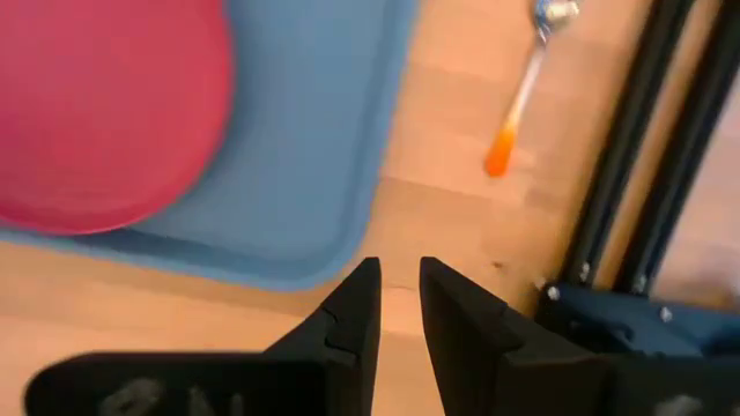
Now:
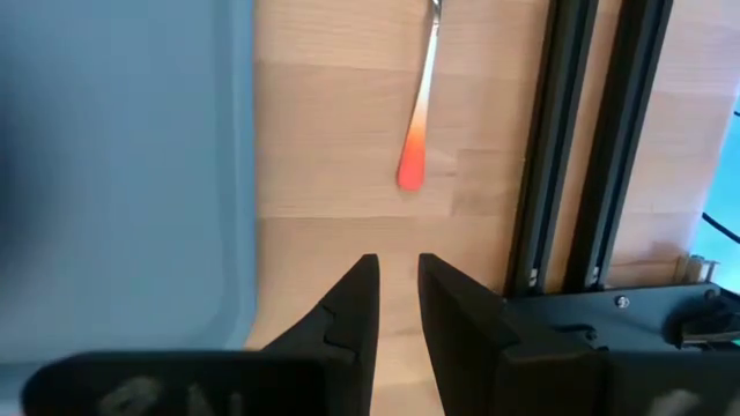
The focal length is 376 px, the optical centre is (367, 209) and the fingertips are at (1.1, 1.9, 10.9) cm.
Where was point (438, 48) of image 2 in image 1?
[539, 72]
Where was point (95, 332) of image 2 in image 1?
[241, 236]
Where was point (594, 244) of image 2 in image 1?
[644, 256]
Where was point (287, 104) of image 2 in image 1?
[418, 95]
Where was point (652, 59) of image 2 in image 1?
[722, 107]
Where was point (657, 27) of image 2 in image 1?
[727, 82]
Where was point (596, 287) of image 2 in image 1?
[641, 295]
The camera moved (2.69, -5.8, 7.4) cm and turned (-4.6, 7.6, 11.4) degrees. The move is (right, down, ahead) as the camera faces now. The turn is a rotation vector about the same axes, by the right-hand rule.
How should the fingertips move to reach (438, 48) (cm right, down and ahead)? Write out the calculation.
Same point in image 1: (539, 72)
Lens distortion: small
Corrected for the turn = (539, 72) rotated by (4.6, -7.6, -11.4) degrees = (455, 17)
Shift in y = 17 - 48 = -31 px
Pixels from centre = 17 - 209 = -192 px
Depth = (focal length * move down - pixels from centre * move ahead) / shift = (376 * (-5.8) - (-192) * 7.4) / (-31) = (-2180.8 - (-1420.8)) / (-31) = -760 / (-31) = 24.5 cm
Right of the camera = (x - centre x) * depth / focal length = (438 - 367) * 24.5 / 376 = 4.6 cm
Down from the camera = (y - centre y) * depth / focal length = (48 - 209) * 24.5 / 376 = -10.5 cm
From the fingertips = (right, down, depth) - fingertips = (4.6, -10.5, 24.5) - (1.1, 1.9, 10.9) = (3.5, -12.4, 13.6) cm
Is that point where the fingertips would close? no
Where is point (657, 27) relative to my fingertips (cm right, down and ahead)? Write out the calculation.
Same point in image 1: (727, 82)
Lens distortion: small
Corrected for the turn = (727, 82) rotated by (4.6, -7.6, -11.4) degrees = (621, 3)
Shift in x = 621 - 657 = -36 px
Pixels from centre = 621 - 367 = 254 px
Depth = (focal length * move right - pixels from centre * move ahead) / shift = (376 * 2.69 - 254 * 7.4) / (-36) = (1011.44 - 1879.6) / (-36) = -868.16 / (-36) = 24.1 cm
Right of the camera: about 18.9 cm
Down from the camera: about -11.9 cm
From the fingertips = (right, down, depth) - fingertips = (18.9, -11.9, 24.1) - (1.1, 1.9, 10.9) = (17.8, -13.8, 13.2) cm
Is that point where the fingertips would close? no
